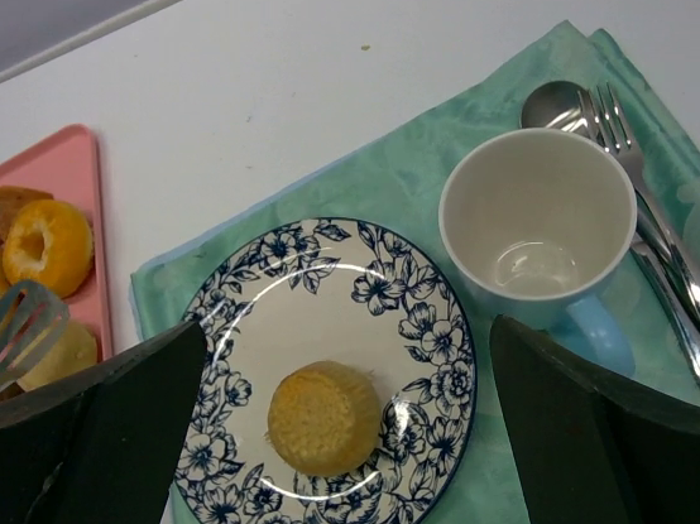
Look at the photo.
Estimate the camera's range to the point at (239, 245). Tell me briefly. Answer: Approximately 381 mm.
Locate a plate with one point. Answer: (388, 275)
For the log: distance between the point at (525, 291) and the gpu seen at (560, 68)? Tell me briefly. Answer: I can't find the gpu in this picture.
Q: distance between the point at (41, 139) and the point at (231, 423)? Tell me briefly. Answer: Just about 408 mm.
